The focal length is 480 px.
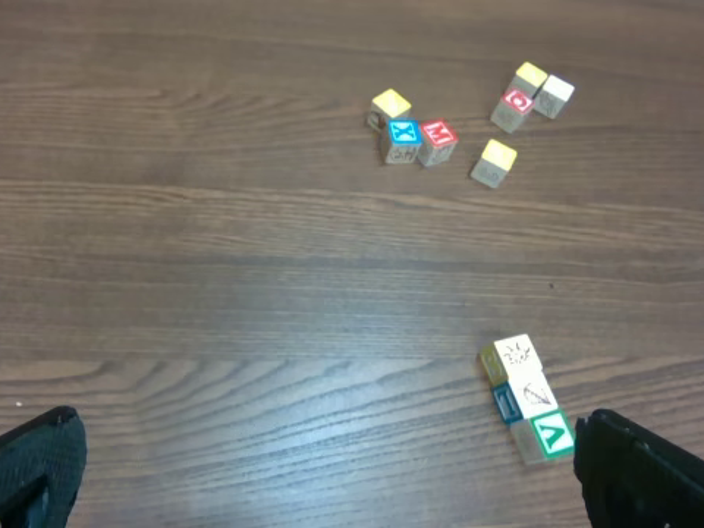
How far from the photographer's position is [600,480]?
0.286 feet

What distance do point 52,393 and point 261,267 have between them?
7.05 inches

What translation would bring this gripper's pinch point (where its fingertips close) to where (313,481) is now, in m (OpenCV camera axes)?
(-0.021, 0.118, 0.235)

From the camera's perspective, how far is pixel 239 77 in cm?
50.2

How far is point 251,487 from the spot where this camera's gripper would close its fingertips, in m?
0.26

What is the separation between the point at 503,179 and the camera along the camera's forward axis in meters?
0.50

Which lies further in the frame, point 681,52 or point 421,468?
point 681,52

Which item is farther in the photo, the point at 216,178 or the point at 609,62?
the point at 609,62

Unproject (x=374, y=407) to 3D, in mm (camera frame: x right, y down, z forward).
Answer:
(17, 108, 363)

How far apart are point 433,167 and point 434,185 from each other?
23 mm

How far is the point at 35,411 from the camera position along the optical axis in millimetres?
315

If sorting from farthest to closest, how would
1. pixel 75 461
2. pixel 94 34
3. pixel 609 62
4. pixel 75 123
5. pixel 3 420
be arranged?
1. pixel 609 62
2. pixel 94 34
3. pixel 75 123
4. pixel 3 420
5. pixel 75 461

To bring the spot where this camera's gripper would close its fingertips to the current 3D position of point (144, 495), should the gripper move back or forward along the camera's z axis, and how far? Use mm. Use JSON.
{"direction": "forward", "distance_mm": 210}

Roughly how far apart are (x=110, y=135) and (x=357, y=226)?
0.25 metres

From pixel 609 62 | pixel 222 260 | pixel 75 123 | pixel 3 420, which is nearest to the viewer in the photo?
pixel 3 420

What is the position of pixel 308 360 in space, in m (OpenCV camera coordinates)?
(-0.034, 0.075, 0.370)

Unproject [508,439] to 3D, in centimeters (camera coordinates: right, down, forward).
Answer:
(12.0, 13.5, 37.2)

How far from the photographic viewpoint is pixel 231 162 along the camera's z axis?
0.45 meters

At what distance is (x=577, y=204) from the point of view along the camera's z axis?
1.649 feet

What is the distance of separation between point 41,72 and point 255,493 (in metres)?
0.45

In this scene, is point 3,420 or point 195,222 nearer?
point 3,420

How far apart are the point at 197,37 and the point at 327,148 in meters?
0.21

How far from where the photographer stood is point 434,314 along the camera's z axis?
16.16 inches

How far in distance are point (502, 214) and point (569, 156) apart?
0.13 m

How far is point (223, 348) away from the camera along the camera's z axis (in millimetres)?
361

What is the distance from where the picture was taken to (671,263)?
1.604 ft

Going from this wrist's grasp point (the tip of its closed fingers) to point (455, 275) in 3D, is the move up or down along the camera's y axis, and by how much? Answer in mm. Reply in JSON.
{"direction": "up", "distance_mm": 24}
